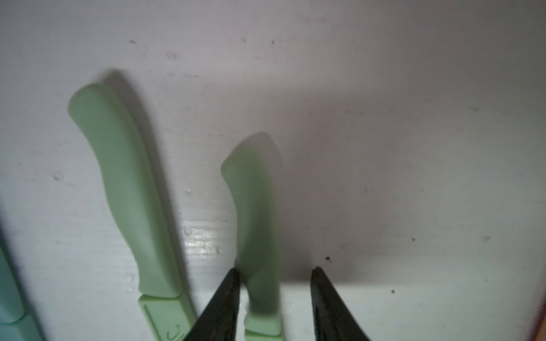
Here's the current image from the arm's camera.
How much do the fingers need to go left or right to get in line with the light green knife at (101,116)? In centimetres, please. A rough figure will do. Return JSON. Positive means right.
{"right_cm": -6}

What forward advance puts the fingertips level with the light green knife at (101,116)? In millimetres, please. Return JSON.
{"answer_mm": 6}

